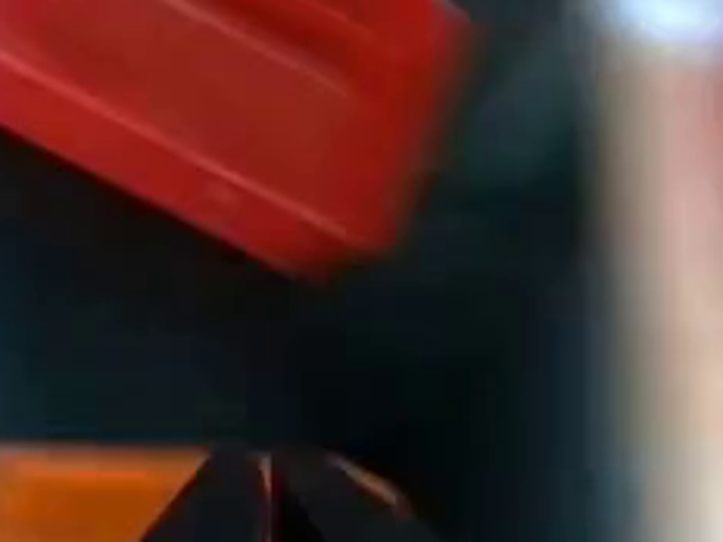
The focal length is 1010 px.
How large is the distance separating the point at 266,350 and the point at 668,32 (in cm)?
15.9

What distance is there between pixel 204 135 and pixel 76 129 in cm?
6.1

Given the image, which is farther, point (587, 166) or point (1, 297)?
point (587, 166)

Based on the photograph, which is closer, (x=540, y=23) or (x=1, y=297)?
(x=1, y=297)

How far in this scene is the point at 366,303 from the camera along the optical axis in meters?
0.375

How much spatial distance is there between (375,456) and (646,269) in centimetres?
13.8

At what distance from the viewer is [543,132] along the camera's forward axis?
1.455 feet

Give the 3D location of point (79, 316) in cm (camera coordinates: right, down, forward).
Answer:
(-9.4, 1.5, 32.8)

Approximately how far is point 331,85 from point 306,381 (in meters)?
0.124

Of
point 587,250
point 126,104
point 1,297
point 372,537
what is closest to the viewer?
point 372,537

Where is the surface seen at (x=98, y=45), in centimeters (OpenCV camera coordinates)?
(-9.8, -8.4, 37.4)

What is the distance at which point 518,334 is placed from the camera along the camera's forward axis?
1.298 ft

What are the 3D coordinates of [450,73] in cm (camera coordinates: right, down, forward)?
(3.4, -8.1, 43.7)

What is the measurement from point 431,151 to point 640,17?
15.2cm

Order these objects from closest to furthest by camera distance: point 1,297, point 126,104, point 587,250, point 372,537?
point 372,537 → point 1,297 → point 126,104 → point 587,250

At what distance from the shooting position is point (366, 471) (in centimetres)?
34.7

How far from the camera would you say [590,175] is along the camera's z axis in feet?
1.455

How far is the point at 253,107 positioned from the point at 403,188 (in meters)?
0.065

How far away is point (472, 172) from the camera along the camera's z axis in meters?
0.419

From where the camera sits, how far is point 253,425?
1.107 feet

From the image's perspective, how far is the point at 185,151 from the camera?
1.040 ft

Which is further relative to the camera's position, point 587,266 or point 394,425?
point 587,266

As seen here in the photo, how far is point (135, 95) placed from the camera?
37.2cm
